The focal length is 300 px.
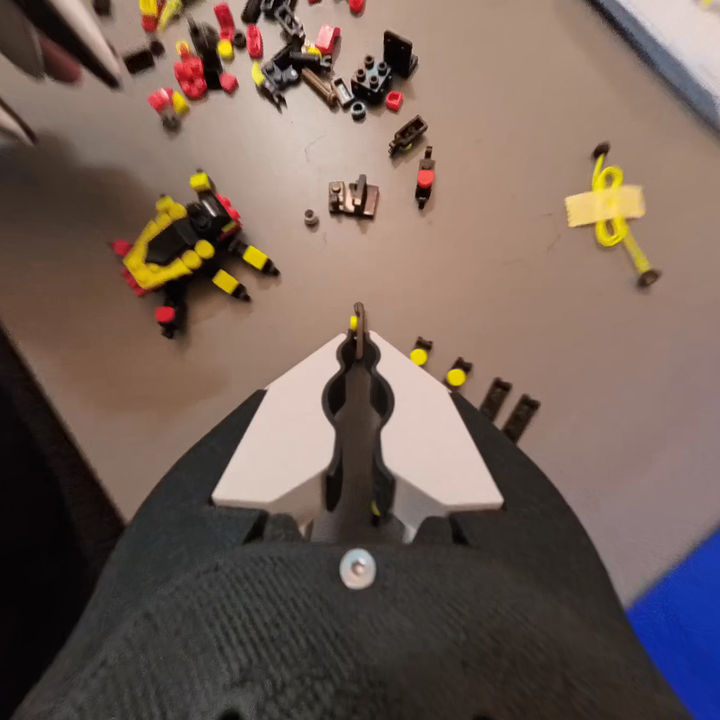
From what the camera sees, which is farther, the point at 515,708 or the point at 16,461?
the point at 16,461

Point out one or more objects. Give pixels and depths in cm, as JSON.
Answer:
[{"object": "yellow stud", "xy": [357, 323], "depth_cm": 15.0}]

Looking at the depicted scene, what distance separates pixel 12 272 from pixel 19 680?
0.207 meters

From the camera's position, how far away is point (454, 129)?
16.0 centimetres

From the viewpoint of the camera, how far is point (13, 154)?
0.590ft

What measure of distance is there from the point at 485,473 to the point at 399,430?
23mm

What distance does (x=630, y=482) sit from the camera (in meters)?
0.140

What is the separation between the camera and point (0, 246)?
0.177 meters

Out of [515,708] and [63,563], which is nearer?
[515,708]

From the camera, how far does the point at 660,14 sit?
0.489ft

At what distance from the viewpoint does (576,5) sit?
15.8 centimetres

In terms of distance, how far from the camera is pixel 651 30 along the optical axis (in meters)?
0.146

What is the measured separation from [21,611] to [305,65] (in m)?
0.303

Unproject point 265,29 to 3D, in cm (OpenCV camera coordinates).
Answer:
(-5.4, -18.8, 17.2)

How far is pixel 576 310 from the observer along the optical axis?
14.8 cm

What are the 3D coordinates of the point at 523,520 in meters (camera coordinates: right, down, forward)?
(0.033, 0.032, 0.061)

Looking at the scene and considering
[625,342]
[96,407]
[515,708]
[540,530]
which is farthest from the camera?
[96,407]

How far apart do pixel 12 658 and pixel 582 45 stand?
40.3 cm
